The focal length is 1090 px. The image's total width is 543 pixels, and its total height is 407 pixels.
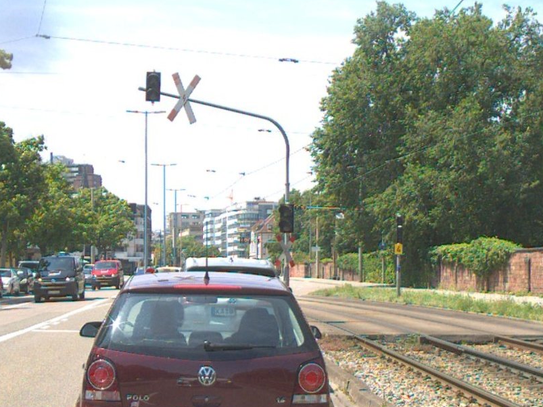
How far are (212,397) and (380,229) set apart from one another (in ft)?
217

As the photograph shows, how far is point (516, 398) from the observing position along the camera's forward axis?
43.8 feet

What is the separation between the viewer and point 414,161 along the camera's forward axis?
70.6 m

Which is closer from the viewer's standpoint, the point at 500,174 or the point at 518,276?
the point at 518,276

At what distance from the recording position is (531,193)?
69.0 meters

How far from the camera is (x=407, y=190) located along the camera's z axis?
68.6m

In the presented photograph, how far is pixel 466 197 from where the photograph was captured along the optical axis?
221ft

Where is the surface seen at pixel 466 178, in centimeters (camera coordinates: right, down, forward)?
(1172, -142, 6678)

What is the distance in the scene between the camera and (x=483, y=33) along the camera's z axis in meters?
75.8

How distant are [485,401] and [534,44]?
62353 millimetres

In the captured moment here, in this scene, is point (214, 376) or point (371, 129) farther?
point (371, 129)

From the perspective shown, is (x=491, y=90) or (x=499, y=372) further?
(x=491, y=90)

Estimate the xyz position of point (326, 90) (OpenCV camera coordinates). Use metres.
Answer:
(3.79, -7.42, 76.76)

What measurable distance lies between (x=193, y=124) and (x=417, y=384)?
15.6 meters

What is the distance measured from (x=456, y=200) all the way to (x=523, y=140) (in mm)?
5421

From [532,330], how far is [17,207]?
49.8 m

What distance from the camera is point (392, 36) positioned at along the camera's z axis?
7316 cm

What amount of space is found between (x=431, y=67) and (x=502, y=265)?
67.3ft

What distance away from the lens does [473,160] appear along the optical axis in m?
67.1

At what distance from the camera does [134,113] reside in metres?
64.4

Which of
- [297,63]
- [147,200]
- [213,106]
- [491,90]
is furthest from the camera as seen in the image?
[491,90]

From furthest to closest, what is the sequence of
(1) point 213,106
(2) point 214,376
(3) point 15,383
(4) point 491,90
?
(4) point 491,90, (1) point 213,106, (3) point 15,383, (2) point 214,376

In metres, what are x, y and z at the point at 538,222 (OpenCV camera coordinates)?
(17.51, 1.22, 72.84)
